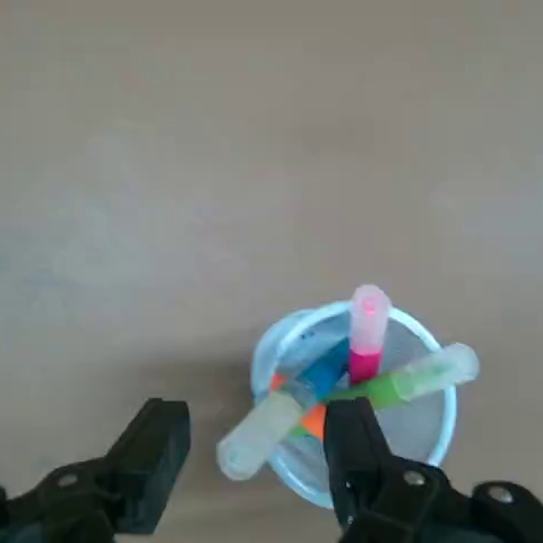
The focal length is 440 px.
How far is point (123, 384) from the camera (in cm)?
26.5
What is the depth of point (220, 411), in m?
0.272
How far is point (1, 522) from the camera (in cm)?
8.7
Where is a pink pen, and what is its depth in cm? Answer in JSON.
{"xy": [368, 310], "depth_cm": 17.3}
